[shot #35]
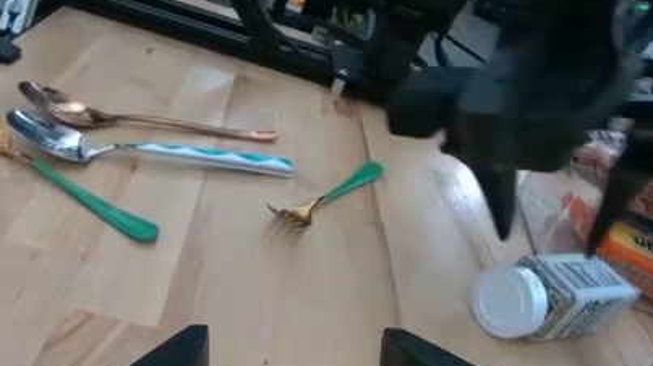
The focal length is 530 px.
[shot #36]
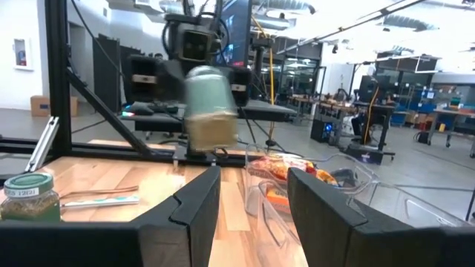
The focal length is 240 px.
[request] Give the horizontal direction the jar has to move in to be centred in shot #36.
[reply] right
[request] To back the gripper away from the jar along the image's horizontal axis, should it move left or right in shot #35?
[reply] left
